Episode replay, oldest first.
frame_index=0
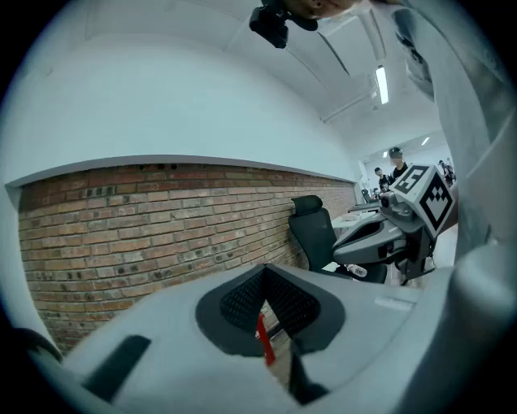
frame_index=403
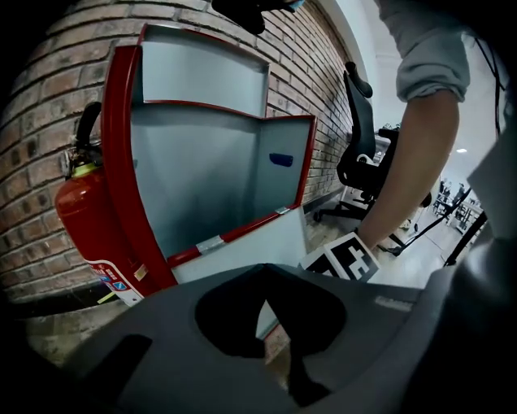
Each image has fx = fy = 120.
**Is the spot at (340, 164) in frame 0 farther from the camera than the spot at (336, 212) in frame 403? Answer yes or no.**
Yes

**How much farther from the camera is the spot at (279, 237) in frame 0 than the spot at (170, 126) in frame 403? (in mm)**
823 mm

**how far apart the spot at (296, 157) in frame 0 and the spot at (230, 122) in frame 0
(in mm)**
695 mm

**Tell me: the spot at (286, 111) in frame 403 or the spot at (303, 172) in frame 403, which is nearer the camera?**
The spot at (303, 172) in frame 403

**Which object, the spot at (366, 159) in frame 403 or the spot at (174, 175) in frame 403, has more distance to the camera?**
The spot at (366, 159) in frame 403

